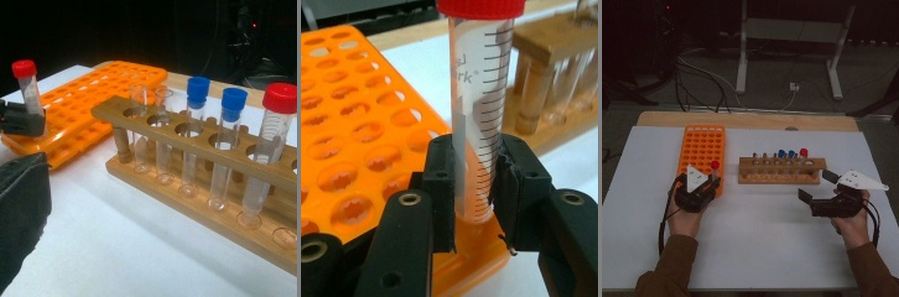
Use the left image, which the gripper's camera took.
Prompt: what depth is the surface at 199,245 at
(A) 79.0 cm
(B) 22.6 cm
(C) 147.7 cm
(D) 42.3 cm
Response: (B)

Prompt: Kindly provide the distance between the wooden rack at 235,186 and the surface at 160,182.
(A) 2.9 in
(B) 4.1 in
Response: (A)

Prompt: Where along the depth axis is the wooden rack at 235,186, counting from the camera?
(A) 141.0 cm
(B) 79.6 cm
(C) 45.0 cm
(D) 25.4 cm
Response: (D)

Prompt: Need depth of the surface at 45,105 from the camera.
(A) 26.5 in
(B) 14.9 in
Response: (B)

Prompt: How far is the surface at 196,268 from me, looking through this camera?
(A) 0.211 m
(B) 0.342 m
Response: (A)

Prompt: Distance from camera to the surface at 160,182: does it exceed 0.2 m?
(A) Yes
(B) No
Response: (A)

